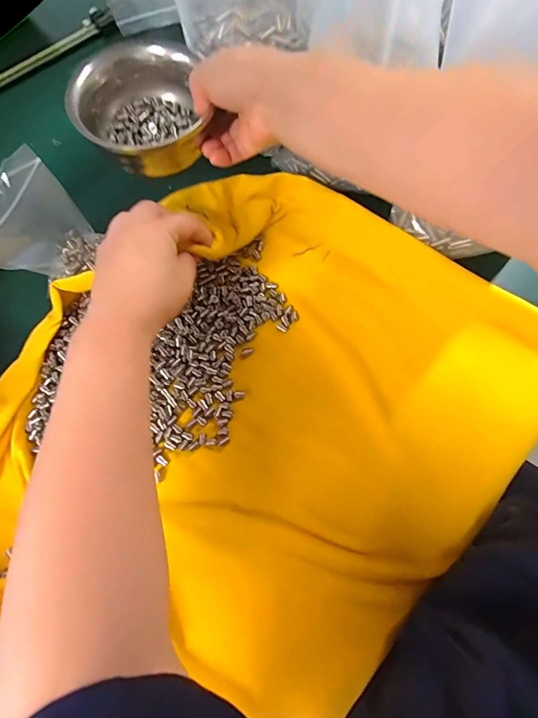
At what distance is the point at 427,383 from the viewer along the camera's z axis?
1.108 ft

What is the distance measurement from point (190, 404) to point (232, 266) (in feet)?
0.476

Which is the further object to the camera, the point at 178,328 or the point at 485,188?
the point at 178,328

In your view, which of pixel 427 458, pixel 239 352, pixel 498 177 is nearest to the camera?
pixel 498 177

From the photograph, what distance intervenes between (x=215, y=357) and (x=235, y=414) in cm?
5.7

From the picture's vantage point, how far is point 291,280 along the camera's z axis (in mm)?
379

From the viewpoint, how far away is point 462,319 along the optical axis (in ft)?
1.119

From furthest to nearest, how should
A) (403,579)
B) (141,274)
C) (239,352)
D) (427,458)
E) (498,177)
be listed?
(239,352)
(427,458)
(403,579)
(141,274)
(498,177)

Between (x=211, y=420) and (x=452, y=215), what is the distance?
242mm

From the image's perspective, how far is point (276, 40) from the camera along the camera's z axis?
1.154 ft

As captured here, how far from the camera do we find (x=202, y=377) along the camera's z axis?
1.151 feet

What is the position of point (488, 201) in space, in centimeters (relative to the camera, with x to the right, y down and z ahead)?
(12.6, -9.1, 21.9)

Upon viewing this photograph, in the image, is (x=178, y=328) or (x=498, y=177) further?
(x=178, y=328)

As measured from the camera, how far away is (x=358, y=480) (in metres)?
0.315

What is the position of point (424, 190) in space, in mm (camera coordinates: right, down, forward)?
(99, -107, 241)

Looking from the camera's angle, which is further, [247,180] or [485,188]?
[247,180]

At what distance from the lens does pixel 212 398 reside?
0.344 m

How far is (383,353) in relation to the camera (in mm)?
348

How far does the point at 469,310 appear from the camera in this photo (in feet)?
1.113

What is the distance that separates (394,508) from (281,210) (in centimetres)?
30.5

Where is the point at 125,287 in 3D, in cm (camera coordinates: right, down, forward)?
(-9.5, -4.7, 25.0)

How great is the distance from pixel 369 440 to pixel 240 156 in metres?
0.277

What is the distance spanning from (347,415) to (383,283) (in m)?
0.132
